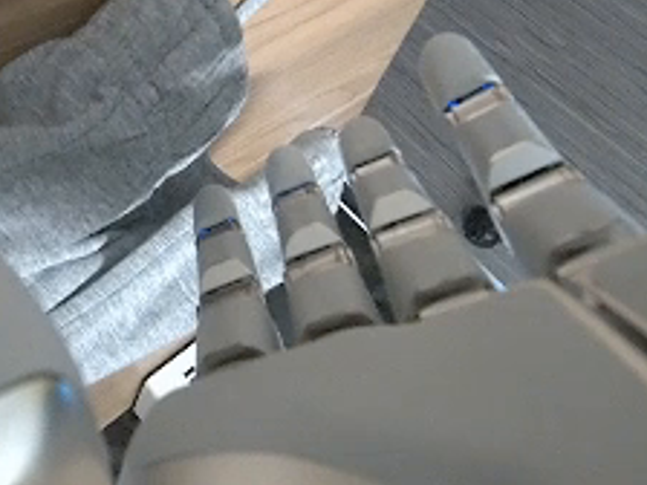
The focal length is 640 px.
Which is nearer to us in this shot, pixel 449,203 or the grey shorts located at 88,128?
the grey shorts located at 88,128

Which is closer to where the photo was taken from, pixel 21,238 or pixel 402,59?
pixel 21,238

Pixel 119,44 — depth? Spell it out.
seventeen centimetres

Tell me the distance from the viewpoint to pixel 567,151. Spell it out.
one hundred forty-two centimetres

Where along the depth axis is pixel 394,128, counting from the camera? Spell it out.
one hundred fifty-one centimetres

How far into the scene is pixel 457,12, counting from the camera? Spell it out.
one hundred forty-four centimetres

